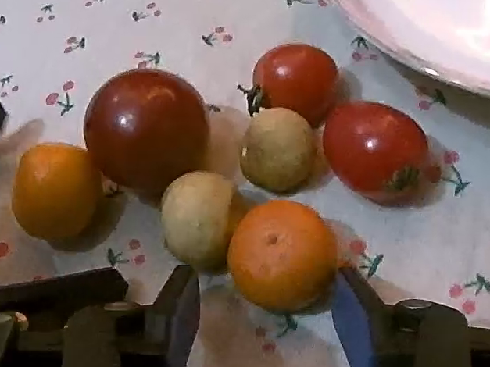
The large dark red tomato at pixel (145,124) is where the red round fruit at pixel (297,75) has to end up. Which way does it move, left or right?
Left.

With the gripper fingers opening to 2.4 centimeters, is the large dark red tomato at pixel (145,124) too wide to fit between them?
Yep.

